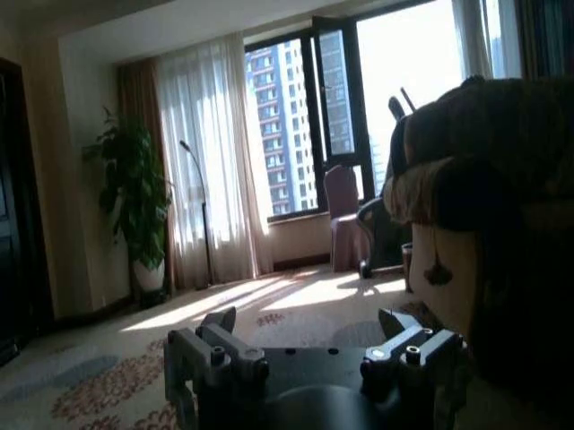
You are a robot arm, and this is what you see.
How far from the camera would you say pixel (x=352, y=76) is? 376.6 cm.
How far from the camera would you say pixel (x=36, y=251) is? 302.5 cm.
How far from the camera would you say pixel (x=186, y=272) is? 395.5 cm.
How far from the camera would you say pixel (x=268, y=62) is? 394.5 cm.
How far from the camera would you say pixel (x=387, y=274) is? 275.9 cm.
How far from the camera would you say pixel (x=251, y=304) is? 267.0 cm.
